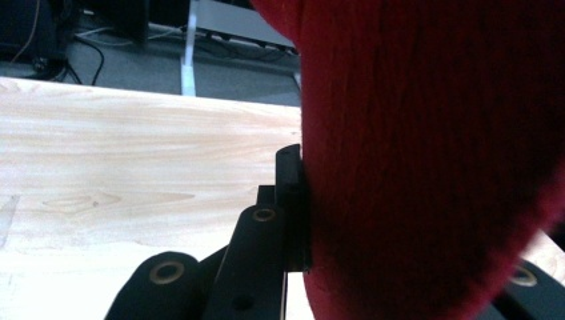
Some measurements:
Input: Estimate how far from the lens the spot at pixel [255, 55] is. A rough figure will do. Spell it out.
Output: one hundred ninety-eight centimetres
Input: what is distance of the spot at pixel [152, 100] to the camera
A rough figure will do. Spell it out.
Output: forty centimetres
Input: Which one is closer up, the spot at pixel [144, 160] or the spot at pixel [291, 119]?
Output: the spot at pixel [144, 160]
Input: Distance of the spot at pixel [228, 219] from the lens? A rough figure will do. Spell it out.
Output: thirty-one centimetres
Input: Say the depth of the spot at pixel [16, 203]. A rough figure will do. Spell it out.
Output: twenty-five centimetres
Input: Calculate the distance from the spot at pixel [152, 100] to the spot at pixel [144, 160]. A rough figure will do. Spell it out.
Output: twelve centimetres
